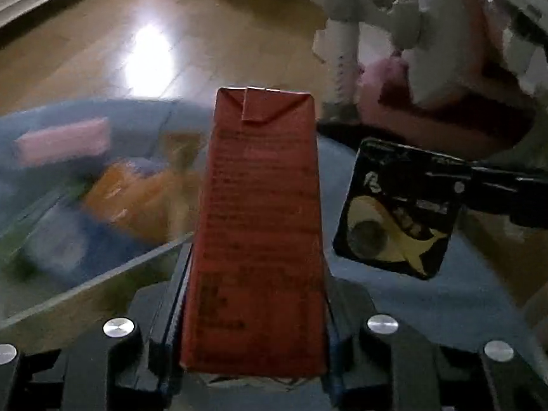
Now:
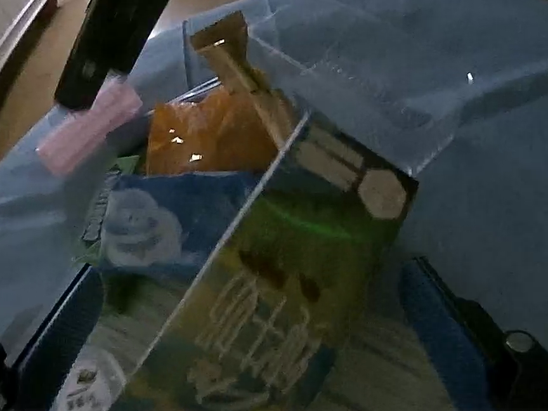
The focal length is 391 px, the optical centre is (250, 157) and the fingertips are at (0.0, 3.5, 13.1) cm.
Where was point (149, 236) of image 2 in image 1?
[61, 248]
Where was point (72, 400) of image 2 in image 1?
out of view
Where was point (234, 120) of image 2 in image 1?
[157, 204]
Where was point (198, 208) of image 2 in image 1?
[100, 248]
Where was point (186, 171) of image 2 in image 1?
[108, 221]
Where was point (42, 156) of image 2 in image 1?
[19, 144]
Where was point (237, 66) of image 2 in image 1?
[179, 170]
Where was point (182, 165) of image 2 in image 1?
[109, 214]
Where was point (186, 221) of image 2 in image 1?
[89, 251]
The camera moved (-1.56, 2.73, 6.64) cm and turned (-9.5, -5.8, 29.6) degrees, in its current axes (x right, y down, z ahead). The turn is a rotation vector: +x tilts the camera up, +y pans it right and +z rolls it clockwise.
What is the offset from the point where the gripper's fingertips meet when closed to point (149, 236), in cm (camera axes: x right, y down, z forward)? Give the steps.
In image 1: (61, 248)
Lens distortion: too large to triangulate
Depth ≈ 14.4 cm
Right of the camera = (x - centre x) * depth / focal length = (149 - 250) * 14.4 / 391 = -3.7 cm
Down from the camera = (y - centre y) * depth / focal length = (236 - 157) * 14.4 / 391 = 2.9 cm
Offset = (right, down, depth) - fingertips = (-3.7, 2.9, 14.4) - (0.0, 3.5, 13.1) = (-3.7, -0.6, 1.3) cm
Is that point where the fingertips would close? maybe
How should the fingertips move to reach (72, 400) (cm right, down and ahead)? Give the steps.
In image 1: out of view, so can't triangulate
Depth ≈ 12.6 cm
Right of the camera ≈ -7.3 cm
Down from the camera ≈ 10.0 cm
Offset = (right, down, depth) - fingertips = (-7.3, 10.0, 12.6) - (0.0, 3.5, 13.1) = (-7.3, 6.5, -0.5) cm
Is that point where the fingertips would close? no
